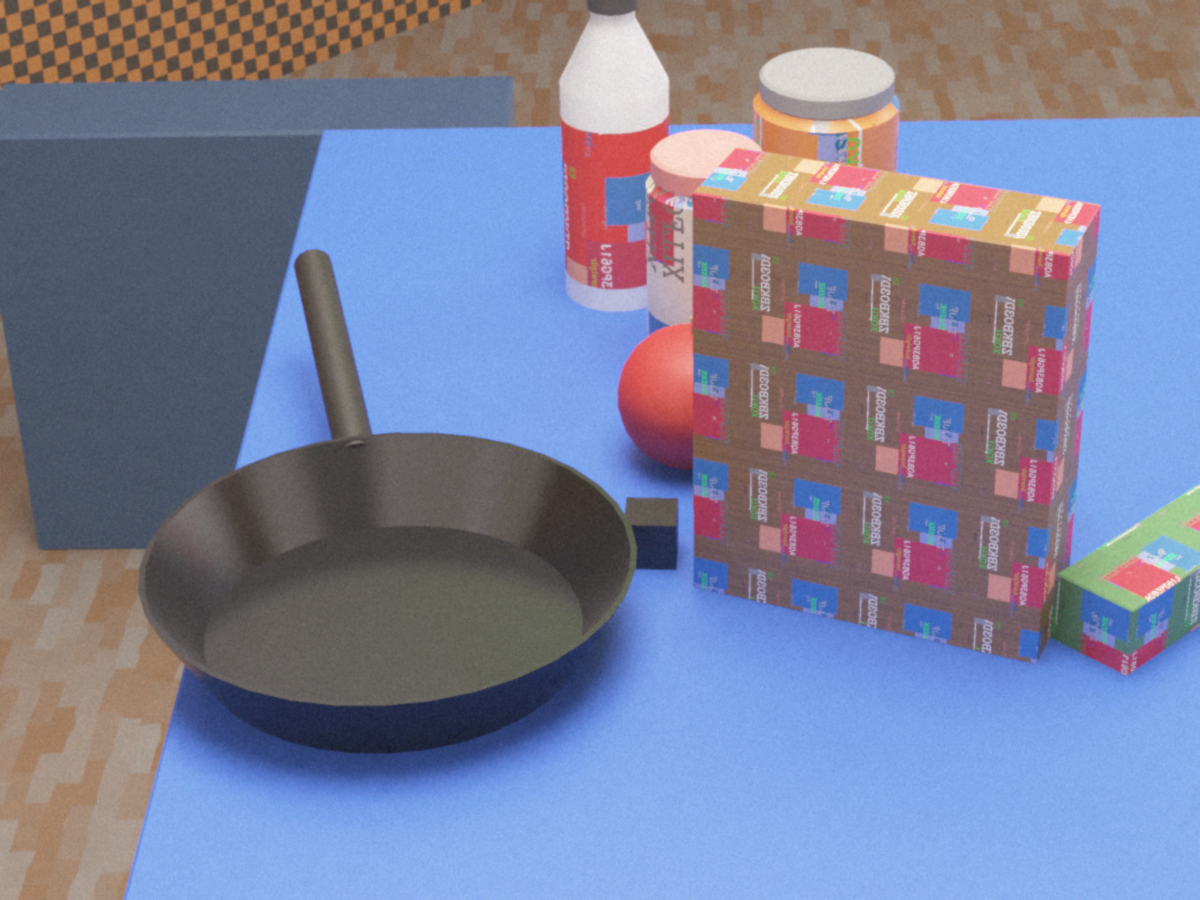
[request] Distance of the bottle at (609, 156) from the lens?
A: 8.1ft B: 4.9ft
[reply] B
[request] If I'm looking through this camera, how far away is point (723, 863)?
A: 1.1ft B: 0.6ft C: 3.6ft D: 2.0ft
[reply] C
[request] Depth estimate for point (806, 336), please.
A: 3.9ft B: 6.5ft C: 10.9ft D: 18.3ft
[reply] A
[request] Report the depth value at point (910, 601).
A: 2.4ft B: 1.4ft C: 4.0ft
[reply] C
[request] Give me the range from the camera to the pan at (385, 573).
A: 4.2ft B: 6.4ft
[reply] A
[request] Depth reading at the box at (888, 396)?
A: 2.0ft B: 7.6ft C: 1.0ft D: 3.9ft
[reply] D
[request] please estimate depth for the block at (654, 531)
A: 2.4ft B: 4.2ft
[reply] B
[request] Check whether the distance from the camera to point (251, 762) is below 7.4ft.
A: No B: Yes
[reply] B
